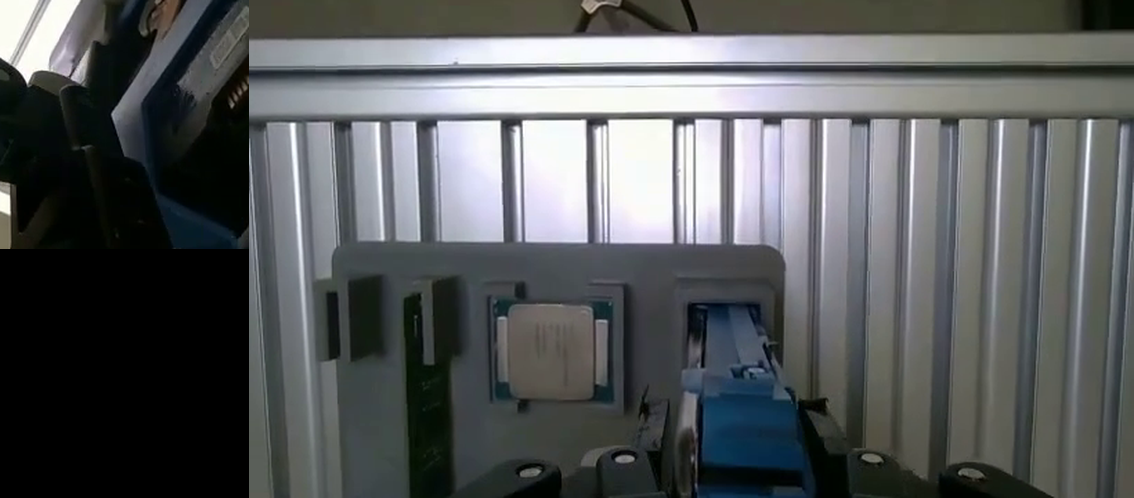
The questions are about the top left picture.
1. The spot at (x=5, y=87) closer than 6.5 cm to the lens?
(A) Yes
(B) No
(B)
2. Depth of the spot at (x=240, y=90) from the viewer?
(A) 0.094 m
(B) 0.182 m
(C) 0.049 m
(A)
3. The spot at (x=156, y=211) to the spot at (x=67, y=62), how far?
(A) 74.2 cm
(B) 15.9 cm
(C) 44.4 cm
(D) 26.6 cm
(B)
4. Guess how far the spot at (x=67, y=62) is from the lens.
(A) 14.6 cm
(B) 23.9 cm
(B)
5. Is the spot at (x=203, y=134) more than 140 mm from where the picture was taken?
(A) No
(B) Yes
(A)
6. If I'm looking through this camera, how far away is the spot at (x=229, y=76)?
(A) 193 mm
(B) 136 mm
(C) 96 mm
(C)
